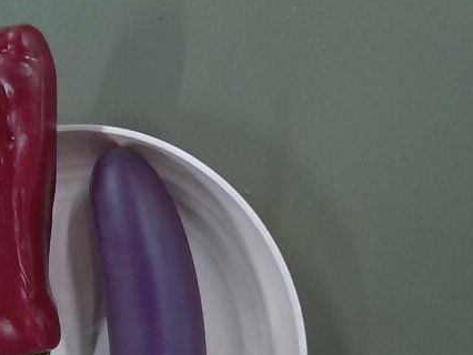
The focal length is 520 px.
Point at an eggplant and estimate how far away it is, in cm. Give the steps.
Location: (151, 290)
Opposite edges: (108, 328), (203, 322)
Span in the image = sqrt((203 - 108)^2 + (328 - 322)^2) = 95 px
Real span: about 3.8 cm
Distance from the camera = focal length * real span / span in the image = 520 * 3.8 / 95 = 20.8 cm
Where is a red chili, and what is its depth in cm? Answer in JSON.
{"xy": [8, 170], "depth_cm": 20.1}
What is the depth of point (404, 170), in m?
0.222
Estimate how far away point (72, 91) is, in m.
0.253
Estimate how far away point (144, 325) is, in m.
0.200
